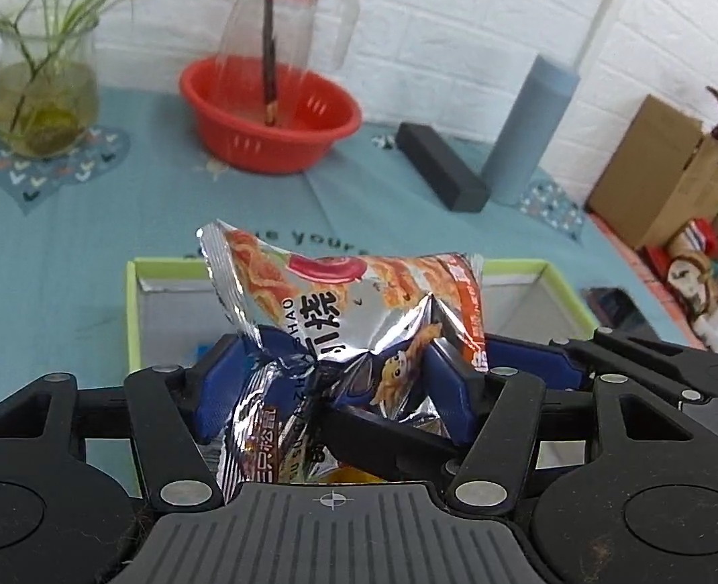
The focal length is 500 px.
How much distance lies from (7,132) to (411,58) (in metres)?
0.484

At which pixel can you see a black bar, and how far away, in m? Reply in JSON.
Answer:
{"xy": [440, 166], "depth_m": 0.550}

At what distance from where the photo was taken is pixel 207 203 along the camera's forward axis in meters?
0.417

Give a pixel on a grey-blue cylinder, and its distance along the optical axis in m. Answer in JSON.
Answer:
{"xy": [531, 125], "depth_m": 0.532}

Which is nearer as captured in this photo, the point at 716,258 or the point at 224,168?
the point at 224,168

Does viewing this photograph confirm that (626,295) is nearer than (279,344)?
No

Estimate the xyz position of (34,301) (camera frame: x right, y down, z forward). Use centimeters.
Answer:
(-21.4, 1.3, 28.3)

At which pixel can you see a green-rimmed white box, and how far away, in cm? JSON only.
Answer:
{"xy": [524, 270], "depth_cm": 34.4}

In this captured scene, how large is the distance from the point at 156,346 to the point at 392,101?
0.491m

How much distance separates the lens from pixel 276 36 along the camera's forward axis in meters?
0.443

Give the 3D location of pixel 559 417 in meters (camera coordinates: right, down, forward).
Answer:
(0.042, 0.027, 0.097)

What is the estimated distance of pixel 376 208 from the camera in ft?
1.621

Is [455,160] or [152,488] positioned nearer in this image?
[152,488]

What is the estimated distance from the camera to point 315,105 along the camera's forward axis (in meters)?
0.536

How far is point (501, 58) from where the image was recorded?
2.062 feet

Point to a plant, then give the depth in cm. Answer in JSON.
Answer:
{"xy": [44, 99], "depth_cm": 34.7}

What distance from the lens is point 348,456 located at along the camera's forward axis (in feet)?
0.412

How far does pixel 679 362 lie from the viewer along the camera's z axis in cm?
16.5

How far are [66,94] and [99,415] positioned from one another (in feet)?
1.276

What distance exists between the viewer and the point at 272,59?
0.460 metres

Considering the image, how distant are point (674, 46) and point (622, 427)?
933 millimetres

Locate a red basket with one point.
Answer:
[270, 115]
